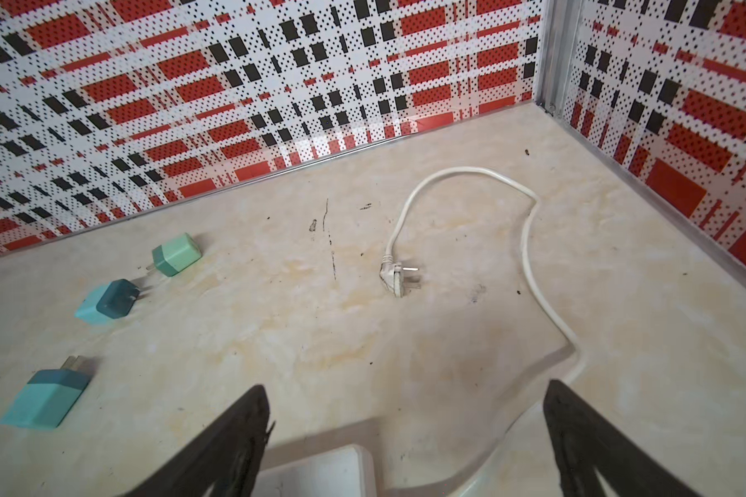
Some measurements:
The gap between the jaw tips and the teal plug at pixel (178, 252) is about 0.40 metres.
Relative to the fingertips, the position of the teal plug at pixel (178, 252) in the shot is higher.
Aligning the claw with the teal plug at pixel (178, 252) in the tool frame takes 0.29 metres left and 0.09 metres down.
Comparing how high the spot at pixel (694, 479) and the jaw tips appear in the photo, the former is lower.
